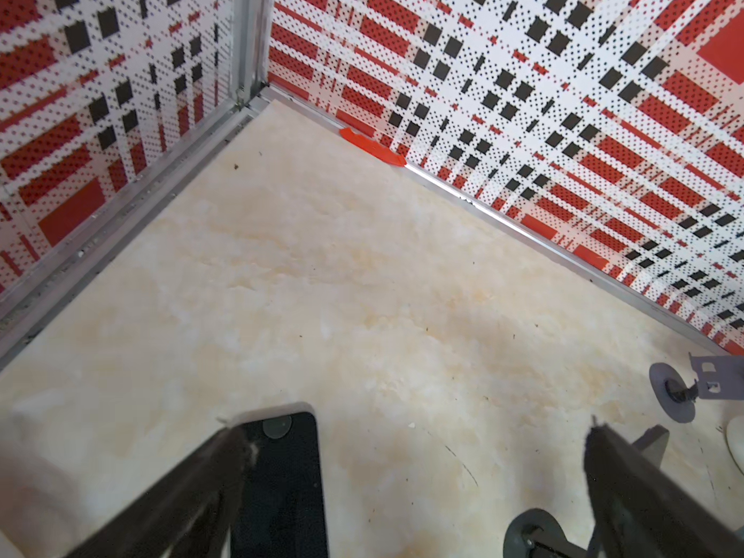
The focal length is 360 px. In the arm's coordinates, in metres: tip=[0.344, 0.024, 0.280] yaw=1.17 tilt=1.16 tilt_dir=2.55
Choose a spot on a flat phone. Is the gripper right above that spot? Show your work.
Flat phone: at (286, 481)
Going straight down, the gripper lands at: (277, 513)
Error right in the picture ≈ 0.003 m
Error up in the picture ≈ 0.020 m
Picture right, in the arm's axes = (cos(yaw), sin(yaw)) = (cos(1.17), sin(1.17)) = (0.390, 0.921)
Picture up, in the arm's axes = (-sin(yaw), cos(yaw)) = (-0.921, 0.390)
Move = error right * picture right + error up * picture up = 0.003 * (0.390, 0.921) + 0.020 * (-0.921, 0.390) = (-0.017, 0.011) m
New position = tip + move = (0.344, 0.024) + (-0.017, 0.011) = (0.327, 0.035) m
Length of the move = sqrt((-0.017)^2 + 0.011^2) = 0.02025 m
Lined up (within 0.02 m)? 0.02025 >= 0.02, so no
